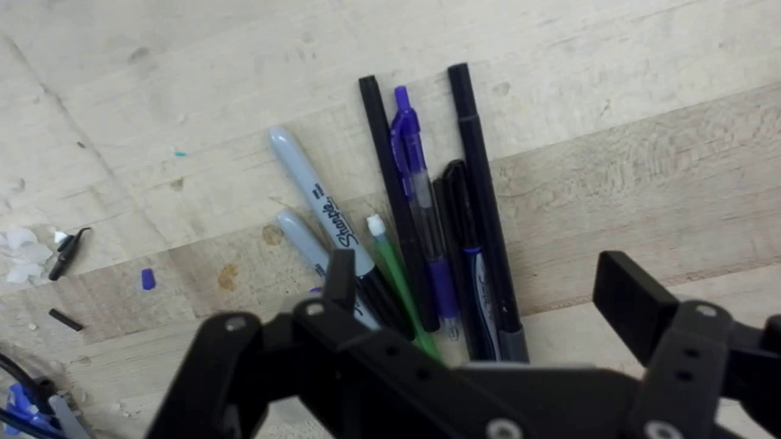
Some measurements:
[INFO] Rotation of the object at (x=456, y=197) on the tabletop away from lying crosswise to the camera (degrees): 78
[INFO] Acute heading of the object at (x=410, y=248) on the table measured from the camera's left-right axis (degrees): 76
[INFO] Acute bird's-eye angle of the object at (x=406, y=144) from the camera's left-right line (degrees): 76
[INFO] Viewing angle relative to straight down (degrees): 24
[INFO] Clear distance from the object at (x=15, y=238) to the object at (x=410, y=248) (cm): 20.1
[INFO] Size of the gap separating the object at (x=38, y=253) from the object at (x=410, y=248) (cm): 19.8
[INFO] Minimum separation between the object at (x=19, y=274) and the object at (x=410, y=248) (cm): 20.9
